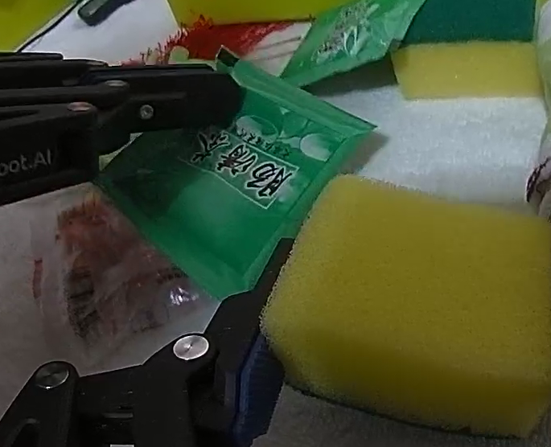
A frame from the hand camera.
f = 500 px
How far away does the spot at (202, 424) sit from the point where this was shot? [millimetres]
About 77 millimetres.
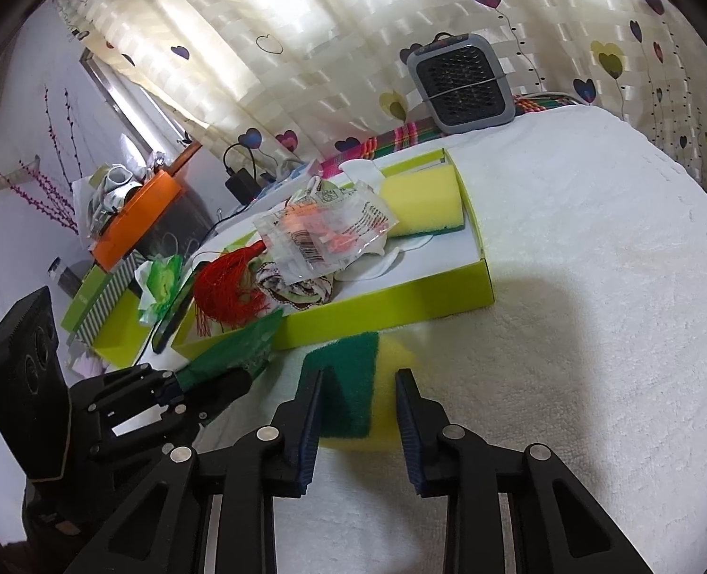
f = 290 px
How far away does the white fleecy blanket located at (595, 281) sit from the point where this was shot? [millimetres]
About 120 millimetres.
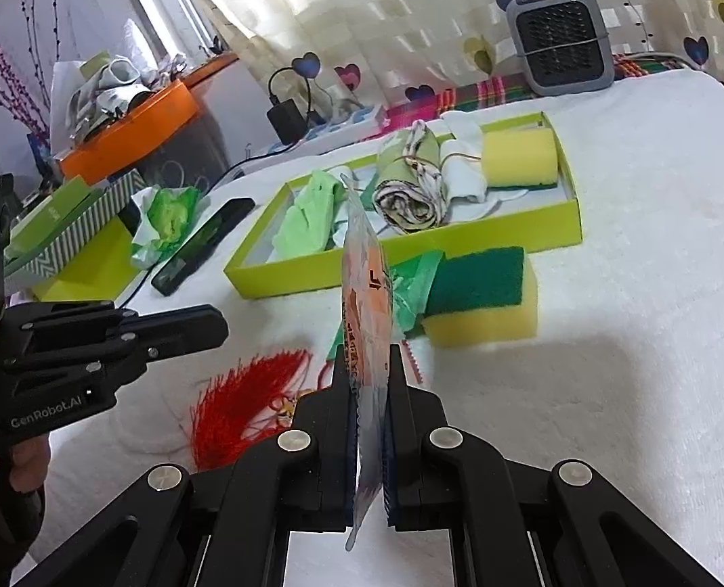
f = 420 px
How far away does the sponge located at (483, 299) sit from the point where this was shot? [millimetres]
About 213 millimetres.
